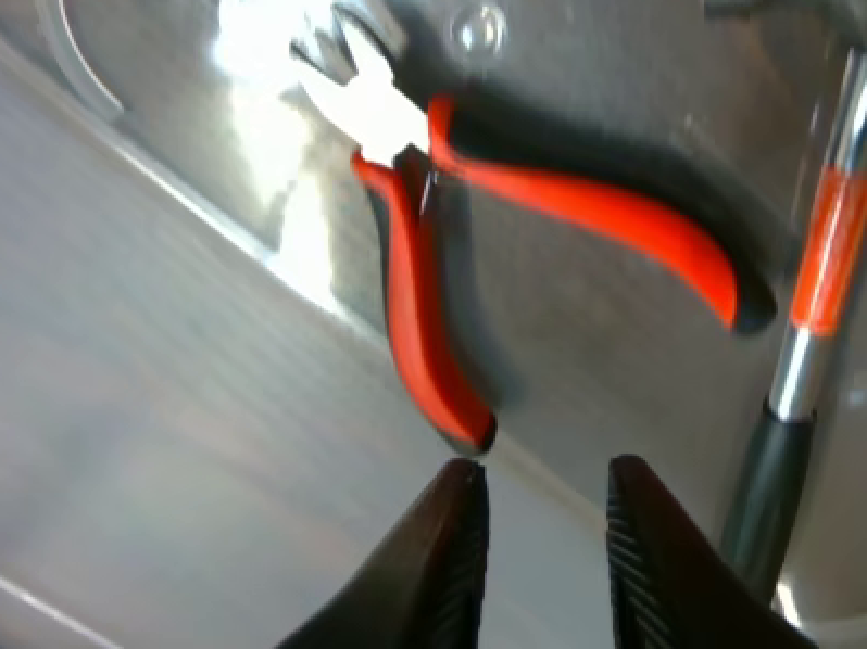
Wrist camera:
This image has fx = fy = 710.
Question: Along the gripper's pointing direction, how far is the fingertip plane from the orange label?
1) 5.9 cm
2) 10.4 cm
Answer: 1) 5.9 cm

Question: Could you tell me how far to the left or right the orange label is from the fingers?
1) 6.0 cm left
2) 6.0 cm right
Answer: 2) 6.0 cm right

